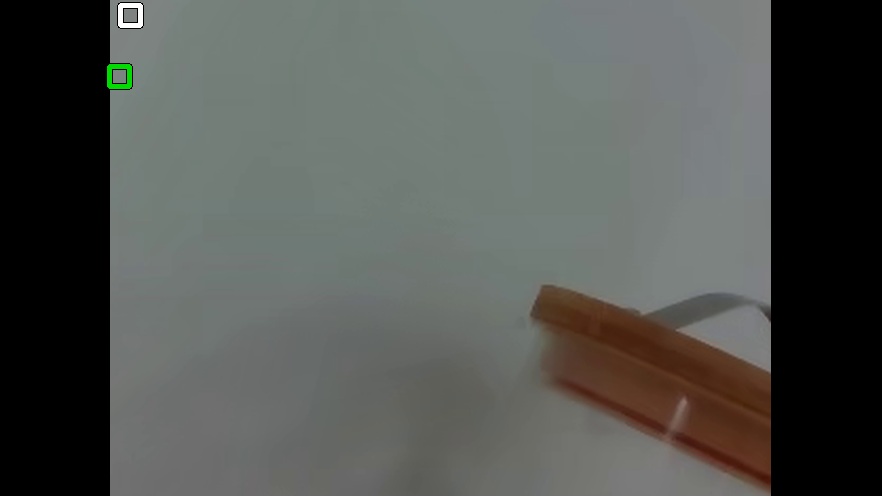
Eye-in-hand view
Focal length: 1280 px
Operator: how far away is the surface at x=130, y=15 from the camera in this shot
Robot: 42.1 cm.
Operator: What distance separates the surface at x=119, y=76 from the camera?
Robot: 42.0 cm.
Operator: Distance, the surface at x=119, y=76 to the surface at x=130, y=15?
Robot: 2.1 cm.
